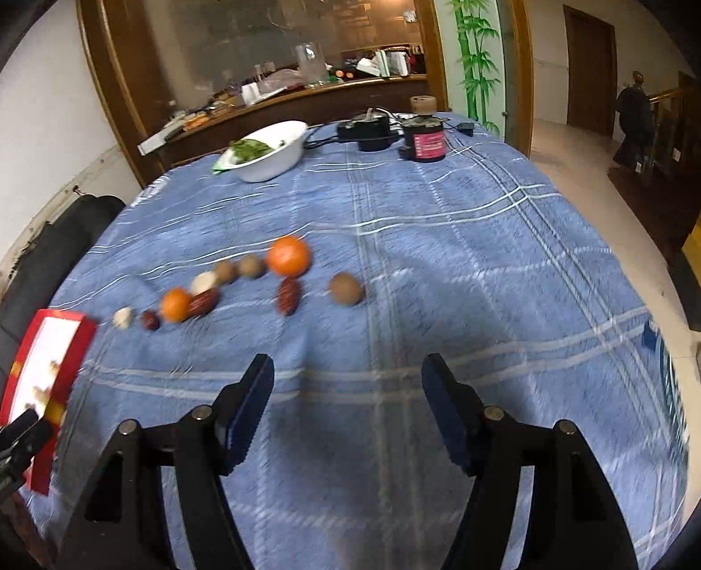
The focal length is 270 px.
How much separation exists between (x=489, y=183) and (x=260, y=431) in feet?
0.948

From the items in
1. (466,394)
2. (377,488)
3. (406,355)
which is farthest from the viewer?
(406,355)

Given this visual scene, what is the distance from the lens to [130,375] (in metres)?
0.174

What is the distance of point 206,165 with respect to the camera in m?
0.526

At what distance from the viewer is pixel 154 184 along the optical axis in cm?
54.7

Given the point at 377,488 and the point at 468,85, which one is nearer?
the point at 377,488

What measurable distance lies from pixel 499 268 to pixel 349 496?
0.176 metres

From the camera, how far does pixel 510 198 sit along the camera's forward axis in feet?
0.719

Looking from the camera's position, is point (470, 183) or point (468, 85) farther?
point (468, 85)

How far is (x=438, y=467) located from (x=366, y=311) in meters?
0.107

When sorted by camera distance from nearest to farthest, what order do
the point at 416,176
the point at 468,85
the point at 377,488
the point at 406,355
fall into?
1. the point at 377,488
2. the point at 406,355
3. the point at 416,176
4. the point at 468,85

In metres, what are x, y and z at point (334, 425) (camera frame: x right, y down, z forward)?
(-0.008, 0.074, 0.131)

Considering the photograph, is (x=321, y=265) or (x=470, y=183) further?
(x=470, y=183)

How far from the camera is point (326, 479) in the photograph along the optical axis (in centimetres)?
11.1

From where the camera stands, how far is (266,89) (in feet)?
2.429

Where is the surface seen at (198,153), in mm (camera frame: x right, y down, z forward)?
(-552, -487, 810)

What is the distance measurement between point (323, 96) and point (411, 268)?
0.651m

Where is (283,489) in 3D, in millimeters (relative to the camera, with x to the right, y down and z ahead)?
(-34, 106, 109)

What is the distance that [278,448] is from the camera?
0.126 meters

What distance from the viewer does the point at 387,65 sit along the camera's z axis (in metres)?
0.517

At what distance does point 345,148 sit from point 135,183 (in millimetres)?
1515

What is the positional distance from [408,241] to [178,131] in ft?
3.432

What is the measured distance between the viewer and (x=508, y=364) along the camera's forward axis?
12.7 cm
